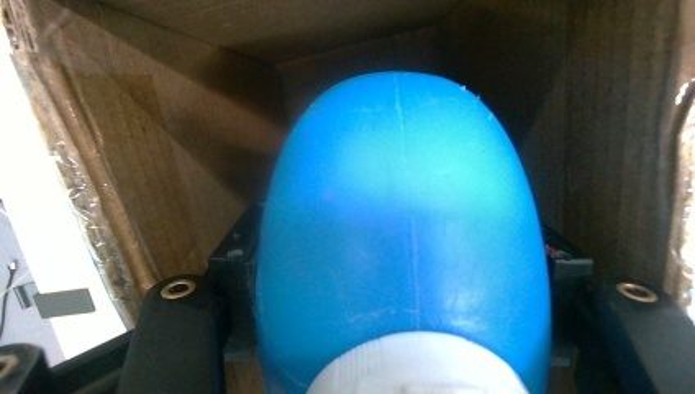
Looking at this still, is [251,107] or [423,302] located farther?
[251,107]

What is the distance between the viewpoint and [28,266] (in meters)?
0.277

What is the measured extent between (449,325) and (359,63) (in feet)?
0.601

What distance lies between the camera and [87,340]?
291 mm

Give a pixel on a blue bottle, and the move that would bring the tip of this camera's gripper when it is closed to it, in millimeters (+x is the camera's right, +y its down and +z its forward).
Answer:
(402, 238), offset (0, 0, -48)

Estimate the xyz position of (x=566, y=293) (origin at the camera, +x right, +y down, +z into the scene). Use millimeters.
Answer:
(47, 20, 76)

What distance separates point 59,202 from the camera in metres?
0.261

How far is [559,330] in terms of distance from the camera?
76 millimetres

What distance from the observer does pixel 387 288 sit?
6.3 cm

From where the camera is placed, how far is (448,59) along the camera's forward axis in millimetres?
198

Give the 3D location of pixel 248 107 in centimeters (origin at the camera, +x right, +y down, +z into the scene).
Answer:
(-4.6, -4.2, 16.6)

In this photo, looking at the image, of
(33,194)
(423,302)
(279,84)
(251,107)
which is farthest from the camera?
(33,194)

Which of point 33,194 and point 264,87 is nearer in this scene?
point 264,87

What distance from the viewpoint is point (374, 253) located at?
6.5 cm

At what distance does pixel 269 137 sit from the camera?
187 mm

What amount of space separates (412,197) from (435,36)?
171 millimetres

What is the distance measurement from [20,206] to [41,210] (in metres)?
0.017

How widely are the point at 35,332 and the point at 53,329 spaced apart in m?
0.020
